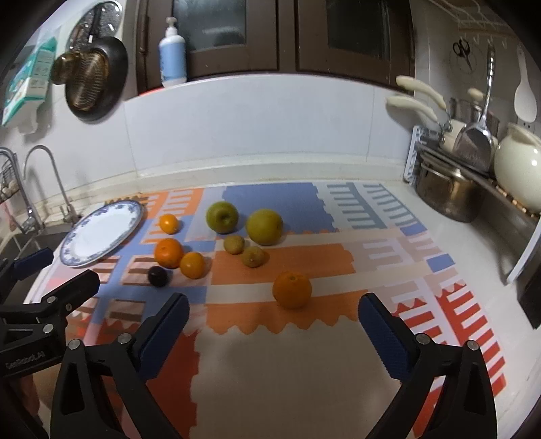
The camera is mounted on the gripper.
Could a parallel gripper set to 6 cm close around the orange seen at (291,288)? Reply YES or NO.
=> YES
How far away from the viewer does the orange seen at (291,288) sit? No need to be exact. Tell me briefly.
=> Estimated at 19 cm.
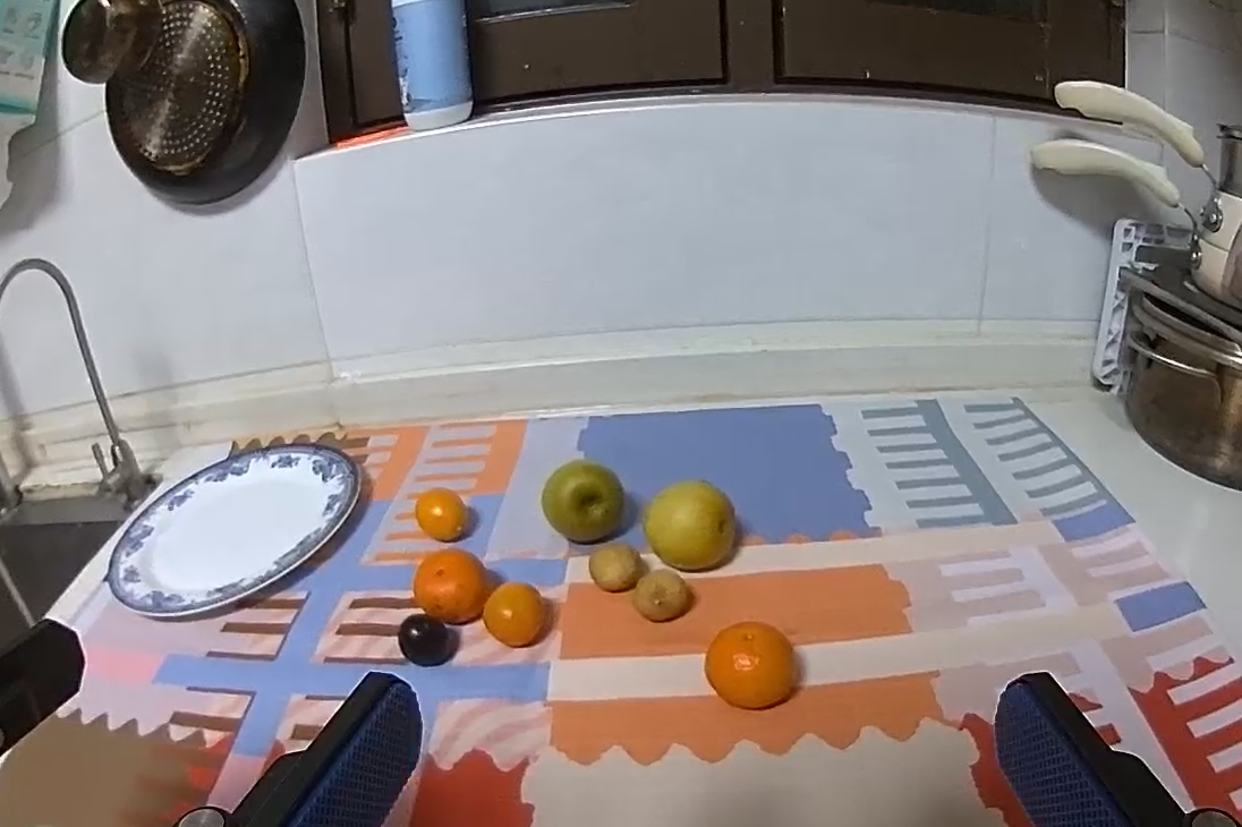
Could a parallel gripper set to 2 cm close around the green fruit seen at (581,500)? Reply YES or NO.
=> NO
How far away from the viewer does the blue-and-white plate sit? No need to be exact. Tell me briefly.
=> Estimated at 44 cm.
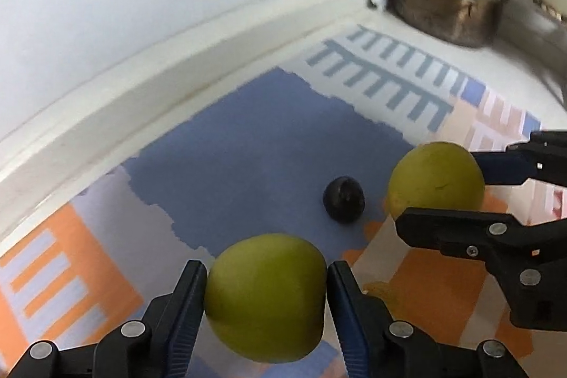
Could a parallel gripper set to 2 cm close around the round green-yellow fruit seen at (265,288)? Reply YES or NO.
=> NO
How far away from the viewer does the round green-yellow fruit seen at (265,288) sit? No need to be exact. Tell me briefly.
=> Estimated at 10 cm.
